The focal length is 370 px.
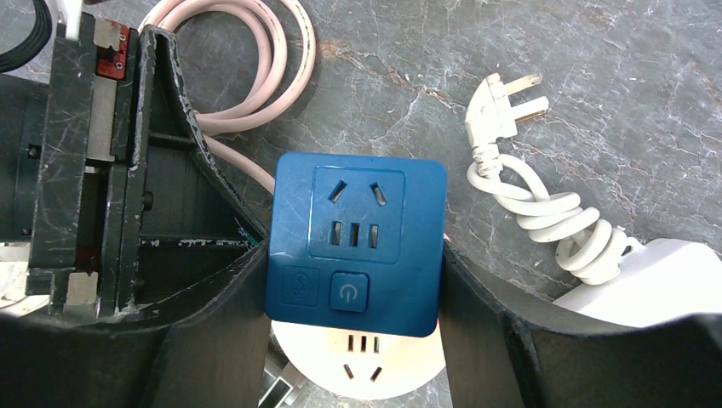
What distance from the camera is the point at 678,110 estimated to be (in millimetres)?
198

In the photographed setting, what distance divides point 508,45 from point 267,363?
0.727ft

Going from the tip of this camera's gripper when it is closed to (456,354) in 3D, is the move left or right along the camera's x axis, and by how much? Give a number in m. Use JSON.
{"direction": "right", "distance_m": 0.031}

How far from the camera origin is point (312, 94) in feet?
0.714

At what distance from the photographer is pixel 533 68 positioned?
206 mm

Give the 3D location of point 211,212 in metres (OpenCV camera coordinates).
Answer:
(-0.061, 0.003, 0.151)

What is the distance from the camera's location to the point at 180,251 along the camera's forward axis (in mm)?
139

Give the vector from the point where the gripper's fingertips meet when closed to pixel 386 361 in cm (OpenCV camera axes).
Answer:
(1.5, 6.0, 2.9)

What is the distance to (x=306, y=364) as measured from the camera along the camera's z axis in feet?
0.598

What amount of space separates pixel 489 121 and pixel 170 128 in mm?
145

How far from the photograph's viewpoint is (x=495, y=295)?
89mm

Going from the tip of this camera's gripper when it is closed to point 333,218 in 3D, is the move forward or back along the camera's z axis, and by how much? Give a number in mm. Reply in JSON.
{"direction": "back", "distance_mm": 25}

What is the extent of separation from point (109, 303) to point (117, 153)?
0.048m

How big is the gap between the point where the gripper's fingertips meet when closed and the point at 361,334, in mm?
57

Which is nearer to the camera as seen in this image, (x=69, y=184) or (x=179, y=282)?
(x=69, y=184)

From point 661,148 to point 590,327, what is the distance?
19.1 centimetres

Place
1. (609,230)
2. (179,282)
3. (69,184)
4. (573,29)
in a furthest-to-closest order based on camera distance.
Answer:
(573,29), (609,230), (179,282), (69,184)

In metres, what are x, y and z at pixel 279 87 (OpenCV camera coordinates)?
(-0.047, -0.070, 0.218)

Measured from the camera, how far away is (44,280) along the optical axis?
102mm

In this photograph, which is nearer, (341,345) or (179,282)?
(179,282)

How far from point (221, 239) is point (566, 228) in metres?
0.156

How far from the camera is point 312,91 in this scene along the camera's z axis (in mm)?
218

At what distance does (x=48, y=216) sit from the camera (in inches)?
4.07

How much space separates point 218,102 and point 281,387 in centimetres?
16.6

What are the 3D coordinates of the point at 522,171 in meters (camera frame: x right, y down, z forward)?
(0.084, -0.017, 0.188)

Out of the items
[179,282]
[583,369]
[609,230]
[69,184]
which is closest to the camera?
[583,369]

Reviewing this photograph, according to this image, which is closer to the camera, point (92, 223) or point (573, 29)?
point (92, 223)
